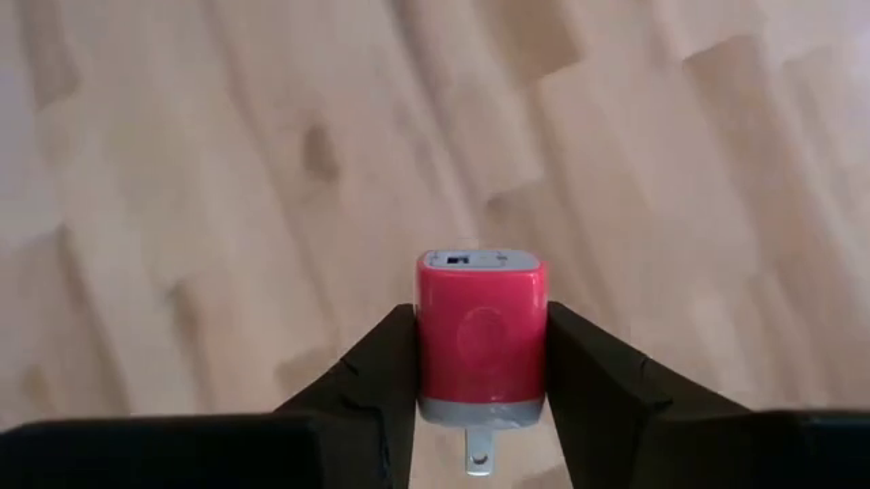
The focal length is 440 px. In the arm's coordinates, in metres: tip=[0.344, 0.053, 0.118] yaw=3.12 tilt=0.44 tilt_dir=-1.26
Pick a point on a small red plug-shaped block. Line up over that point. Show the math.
Small red plug-shaped block: at (483, 330)
Where the gripper would land: (488, 321)
Gap right in the image ≈ -0.001 m
Gap up in the image ≈ 0.001 m
Image right, in the arm's axes = (cos(yaw), sin(yaw)) = (cos(3.12), sin(3.12)) = (-1.000, 0.022)
Image up, in the arm's axes = (-sin(yaw), cos(yaw)) = (-0.022, -1.000)
Move = gap right × image right + gap up × image up = -0.001 × (-1.000, 0.022) + 0.001 × (-0.022, -1.000) = (0.001, -0.001) m
Goal = tip + move = (0.344, 0.053) + (0.001, -0.001) = (0.345, 0.052) m
Length of the move = √(0.001² + (-0.001)²) = 0.001 m
Lined up before moving (within 0.02 m)? 0.001 < 0.02, so yes
